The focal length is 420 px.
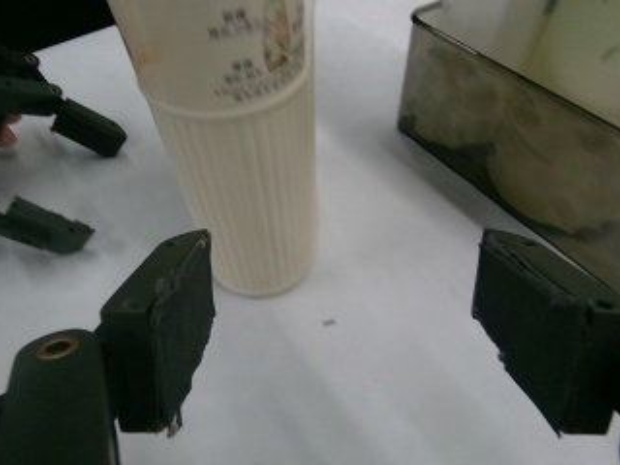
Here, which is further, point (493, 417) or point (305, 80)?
point (493, 417)

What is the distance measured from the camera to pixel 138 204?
0.823 ft

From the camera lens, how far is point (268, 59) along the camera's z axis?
12.8cm

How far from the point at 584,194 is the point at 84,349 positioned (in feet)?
0.688

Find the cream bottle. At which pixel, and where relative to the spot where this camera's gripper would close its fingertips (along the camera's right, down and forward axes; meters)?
[231, 146], offset (-0.035, -0.036, 0.033)

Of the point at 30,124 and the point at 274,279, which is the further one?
the point at 30,124

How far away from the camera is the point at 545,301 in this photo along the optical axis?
7.6 centimetres

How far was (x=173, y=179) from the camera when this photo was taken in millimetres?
262

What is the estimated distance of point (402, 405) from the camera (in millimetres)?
180

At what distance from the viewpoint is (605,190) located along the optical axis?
18.4 centimetres

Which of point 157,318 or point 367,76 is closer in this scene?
point 157,318

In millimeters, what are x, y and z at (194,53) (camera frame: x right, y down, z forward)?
(-33, -52, 120)

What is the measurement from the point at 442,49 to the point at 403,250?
0.107m

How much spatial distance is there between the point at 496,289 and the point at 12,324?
0.732 feet

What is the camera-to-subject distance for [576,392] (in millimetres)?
70

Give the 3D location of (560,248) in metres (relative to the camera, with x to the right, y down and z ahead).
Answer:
(0.132, 0.009, 0.221)

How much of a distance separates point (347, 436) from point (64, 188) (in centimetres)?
22.0

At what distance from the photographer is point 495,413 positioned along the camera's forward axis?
0.582 feet
